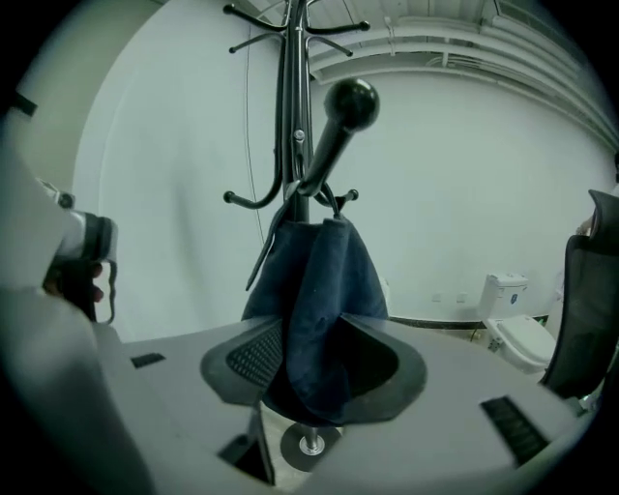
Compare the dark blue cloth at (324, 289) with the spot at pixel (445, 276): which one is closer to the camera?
dark blue cloth at (324, 289)
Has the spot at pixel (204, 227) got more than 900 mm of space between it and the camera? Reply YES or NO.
NO
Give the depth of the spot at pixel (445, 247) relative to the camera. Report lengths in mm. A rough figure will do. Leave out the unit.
963
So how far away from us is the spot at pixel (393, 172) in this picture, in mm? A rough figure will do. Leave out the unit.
1057
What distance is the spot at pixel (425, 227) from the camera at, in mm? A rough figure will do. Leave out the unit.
1017
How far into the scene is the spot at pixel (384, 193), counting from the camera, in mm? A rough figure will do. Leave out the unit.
1118
